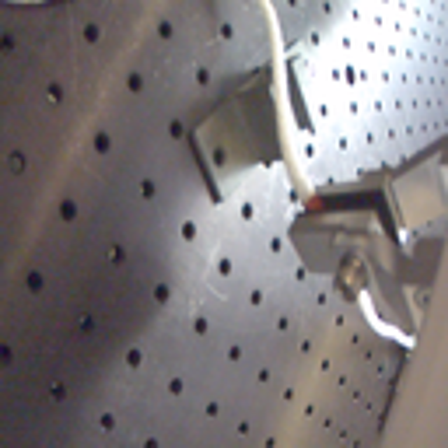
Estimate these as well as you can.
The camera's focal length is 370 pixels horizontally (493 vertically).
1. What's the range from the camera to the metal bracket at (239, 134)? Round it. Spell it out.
eighteen centimetres
